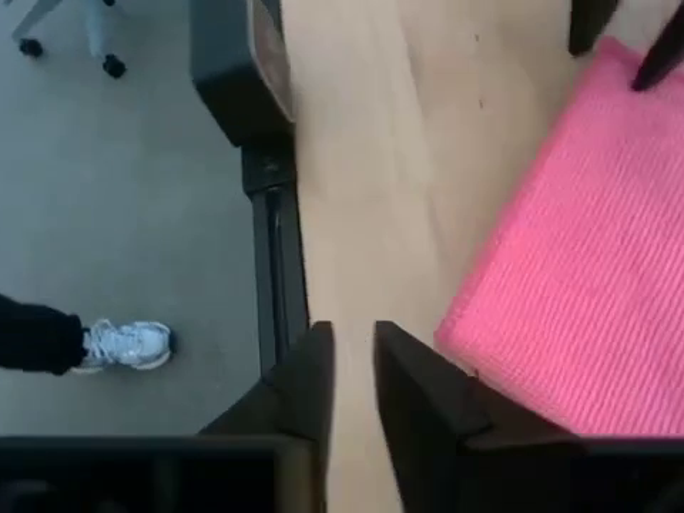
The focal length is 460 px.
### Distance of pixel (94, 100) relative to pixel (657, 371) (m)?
approx 1.624 meters

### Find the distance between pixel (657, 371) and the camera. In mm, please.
I'd estimate 151 millimeters.

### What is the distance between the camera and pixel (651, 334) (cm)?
15.5 centimeters from the camera.

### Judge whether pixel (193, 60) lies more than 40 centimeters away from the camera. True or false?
False

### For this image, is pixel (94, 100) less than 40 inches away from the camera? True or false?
False

